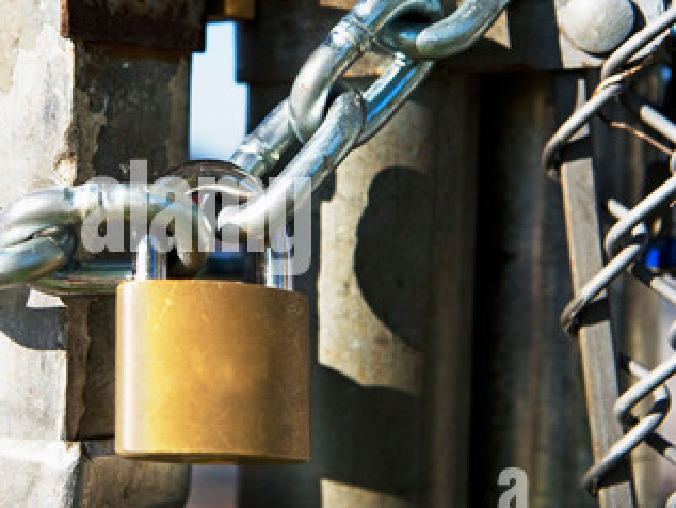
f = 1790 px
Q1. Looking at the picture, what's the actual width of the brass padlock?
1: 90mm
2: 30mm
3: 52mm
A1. 3

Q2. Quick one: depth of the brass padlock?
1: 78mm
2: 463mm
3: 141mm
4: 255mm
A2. 2

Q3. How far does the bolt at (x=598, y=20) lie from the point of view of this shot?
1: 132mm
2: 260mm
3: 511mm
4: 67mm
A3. 3

